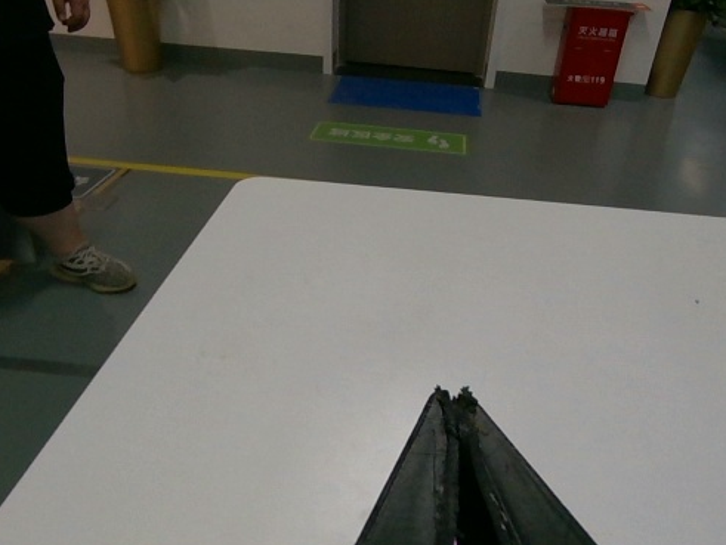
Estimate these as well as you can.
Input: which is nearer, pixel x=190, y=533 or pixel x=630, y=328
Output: Going with pixel x=190, y=533.
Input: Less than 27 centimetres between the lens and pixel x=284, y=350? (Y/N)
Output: N
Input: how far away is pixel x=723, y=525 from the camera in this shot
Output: It's roughly 30.9 centimetres from the lens.
